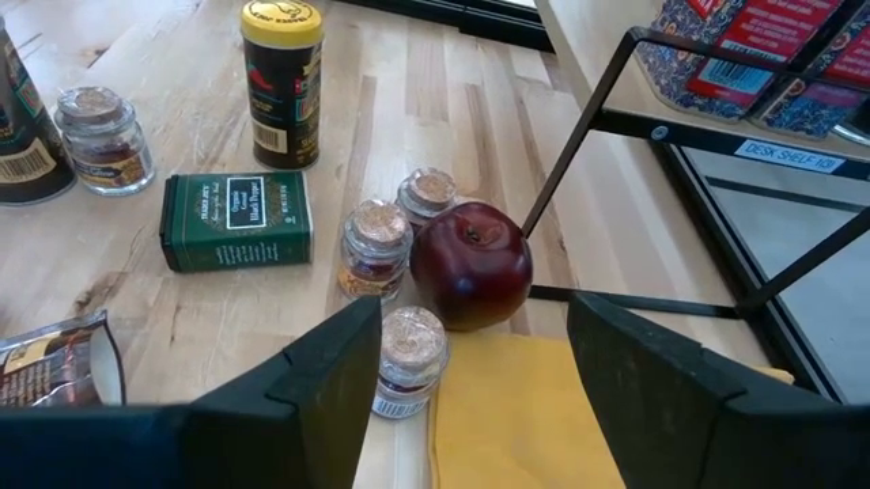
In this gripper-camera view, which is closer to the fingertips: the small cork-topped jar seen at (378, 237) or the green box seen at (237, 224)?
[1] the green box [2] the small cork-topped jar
2
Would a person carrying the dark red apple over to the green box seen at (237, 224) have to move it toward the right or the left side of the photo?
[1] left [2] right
1
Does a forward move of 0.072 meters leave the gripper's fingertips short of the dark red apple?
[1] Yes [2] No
1
